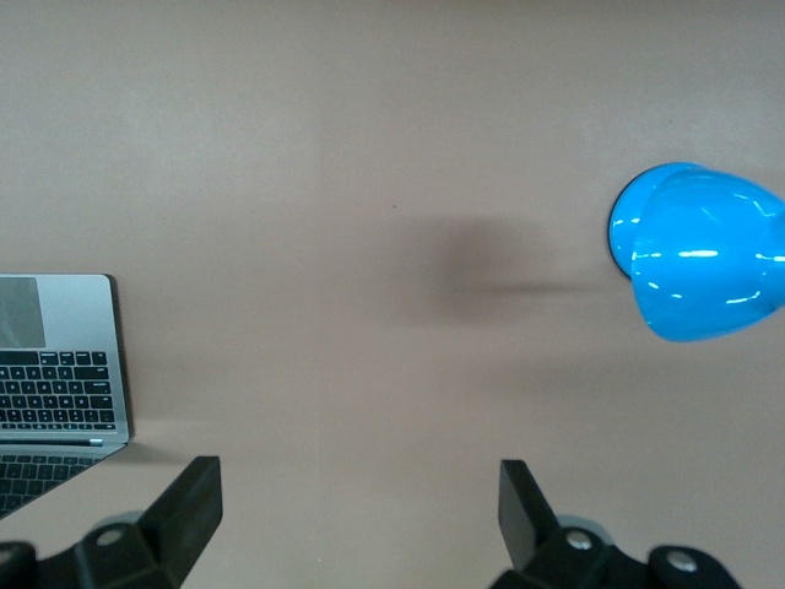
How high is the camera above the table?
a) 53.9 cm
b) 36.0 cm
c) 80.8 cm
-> a) 53.9 cm
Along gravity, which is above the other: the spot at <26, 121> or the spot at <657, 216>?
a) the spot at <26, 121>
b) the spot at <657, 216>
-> b) the spot at <657, 216>
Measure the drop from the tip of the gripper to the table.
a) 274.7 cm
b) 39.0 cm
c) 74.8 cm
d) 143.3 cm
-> b) 39.0 cm
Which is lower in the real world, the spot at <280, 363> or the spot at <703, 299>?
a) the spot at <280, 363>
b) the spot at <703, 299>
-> a) the spot at <280, 363>
